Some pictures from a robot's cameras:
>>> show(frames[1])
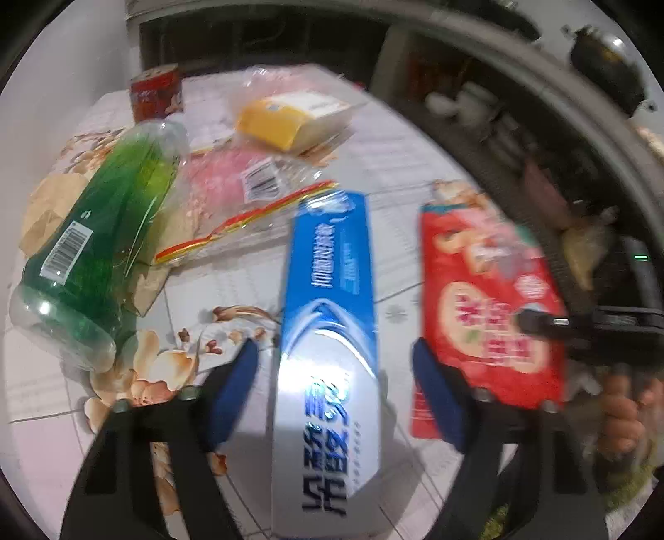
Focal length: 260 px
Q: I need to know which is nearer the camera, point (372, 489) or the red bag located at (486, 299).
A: point (372, 489)
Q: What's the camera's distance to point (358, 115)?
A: around 12.6 in
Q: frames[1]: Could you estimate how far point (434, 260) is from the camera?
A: around 7.5 in
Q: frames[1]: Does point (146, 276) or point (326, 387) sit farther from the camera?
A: point (146, 276)
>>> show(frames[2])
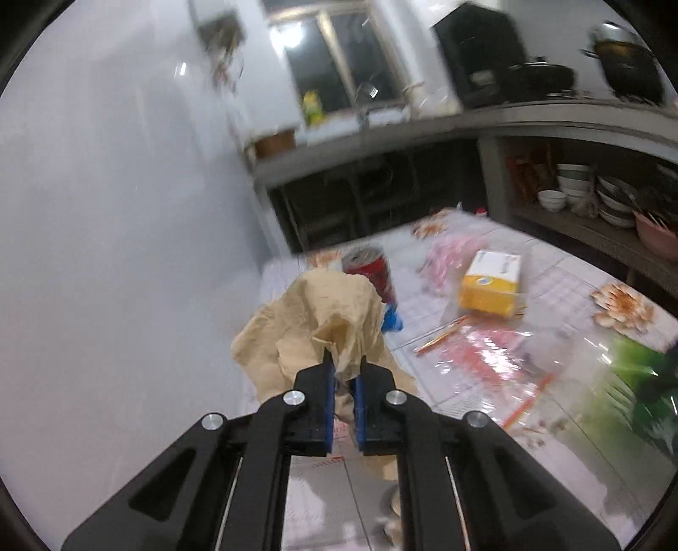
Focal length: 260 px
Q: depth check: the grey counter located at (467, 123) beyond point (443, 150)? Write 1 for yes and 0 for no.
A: 0
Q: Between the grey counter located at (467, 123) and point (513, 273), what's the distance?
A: around 37.5 in
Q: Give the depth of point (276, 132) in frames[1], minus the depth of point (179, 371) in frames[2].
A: -1.4 in
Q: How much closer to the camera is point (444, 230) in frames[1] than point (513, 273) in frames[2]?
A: 3.4 in
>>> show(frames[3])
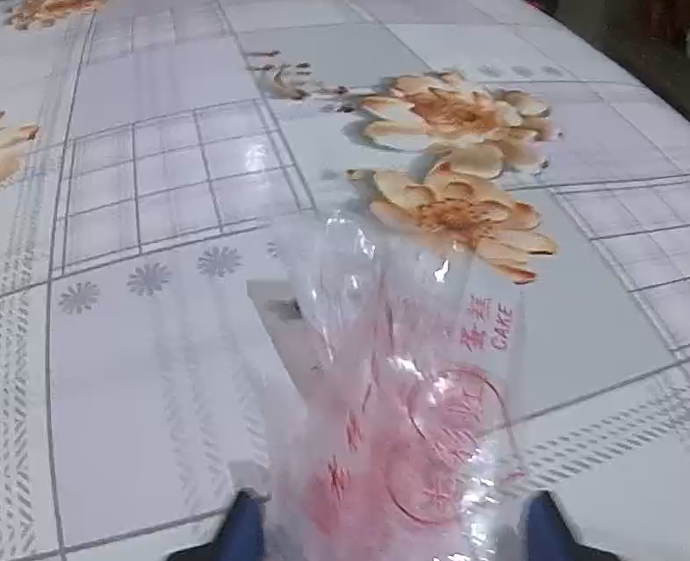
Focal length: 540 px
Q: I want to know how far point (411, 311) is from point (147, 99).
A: around 7.6 in
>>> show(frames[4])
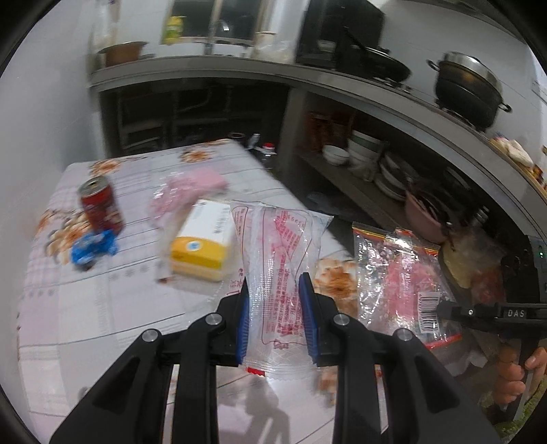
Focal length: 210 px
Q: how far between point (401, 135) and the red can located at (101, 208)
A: around 49.0 in
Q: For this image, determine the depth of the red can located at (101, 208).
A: around 9.3 in
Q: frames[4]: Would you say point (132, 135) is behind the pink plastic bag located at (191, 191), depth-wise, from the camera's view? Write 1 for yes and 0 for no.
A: 1
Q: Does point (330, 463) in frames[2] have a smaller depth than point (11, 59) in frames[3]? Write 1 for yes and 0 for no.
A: 1
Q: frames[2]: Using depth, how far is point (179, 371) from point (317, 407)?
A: around 9.5 in
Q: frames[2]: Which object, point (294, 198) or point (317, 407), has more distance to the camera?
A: point (294, 198)
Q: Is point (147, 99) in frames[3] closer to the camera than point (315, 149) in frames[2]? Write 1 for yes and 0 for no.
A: 1
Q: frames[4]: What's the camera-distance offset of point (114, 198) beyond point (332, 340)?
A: around 7.5 in
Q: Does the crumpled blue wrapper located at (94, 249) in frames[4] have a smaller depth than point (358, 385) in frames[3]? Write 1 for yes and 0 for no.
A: 0
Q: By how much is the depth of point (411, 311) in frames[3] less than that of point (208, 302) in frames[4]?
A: 3.1 in
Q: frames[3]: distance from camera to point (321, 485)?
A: around 4.9 in
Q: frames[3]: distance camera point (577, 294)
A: around 7.1 in
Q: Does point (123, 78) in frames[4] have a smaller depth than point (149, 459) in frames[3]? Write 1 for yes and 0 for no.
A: 0
